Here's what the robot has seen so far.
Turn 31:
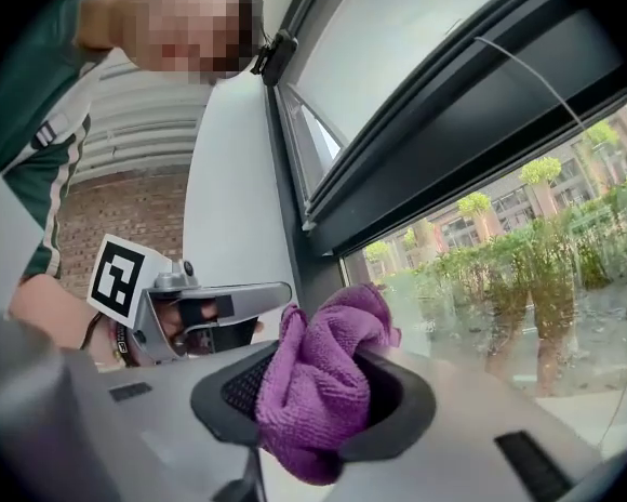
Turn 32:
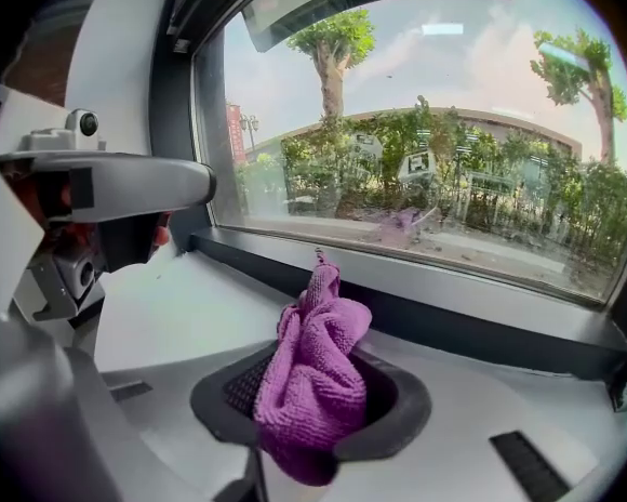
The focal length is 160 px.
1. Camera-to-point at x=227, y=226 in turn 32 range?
43 centimeters
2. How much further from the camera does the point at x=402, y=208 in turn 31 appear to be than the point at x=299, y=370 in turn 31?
13 centimeters
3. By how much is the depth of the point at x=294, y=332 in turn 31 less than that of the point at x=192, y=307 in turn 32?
12 centimeters
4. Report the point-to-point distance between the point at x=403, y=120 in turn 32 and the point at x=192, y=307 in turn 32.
38 centimeters
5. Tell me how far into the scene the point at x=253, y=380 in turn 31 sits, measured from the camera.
7 centimeters
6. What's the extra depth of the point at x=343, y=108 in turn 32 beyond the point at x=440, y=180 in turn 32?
3 centimeters
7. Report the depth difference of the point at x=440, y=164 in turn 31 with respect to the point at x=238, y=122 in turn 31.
-33 centimeters
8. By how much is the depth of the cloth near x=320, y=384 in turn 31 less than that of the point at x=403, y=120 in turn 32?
8 centimeters
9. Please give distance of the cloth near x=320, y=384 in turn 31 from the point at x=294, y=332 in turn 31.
4 centimeters
